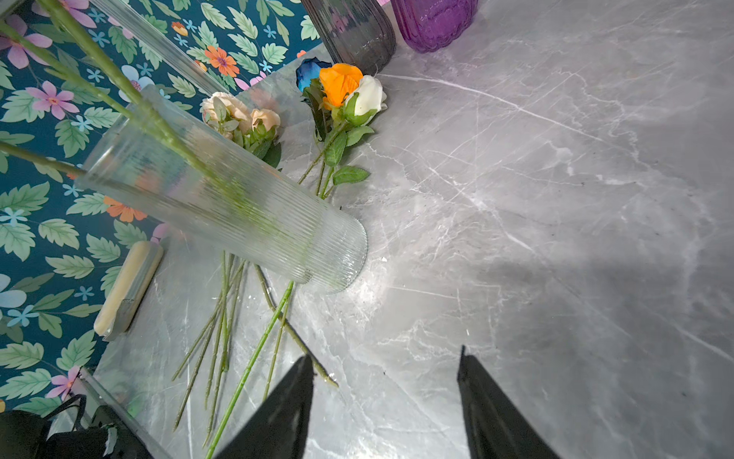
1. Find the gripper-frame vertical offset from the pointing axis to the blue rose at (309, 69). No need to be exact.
Move the gripper 0.11 meters up.
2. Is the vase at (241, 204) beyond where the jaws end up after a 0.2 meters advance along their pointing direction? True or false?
False
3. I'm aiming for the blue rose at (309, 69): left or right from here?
It's left for the blue rose at (309, 69).
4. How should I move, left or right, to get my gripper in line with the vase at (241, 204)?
Confirmed: left.
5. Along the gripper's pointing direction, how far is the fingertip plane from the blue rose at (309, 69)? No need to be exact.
Still 0.40 meters.
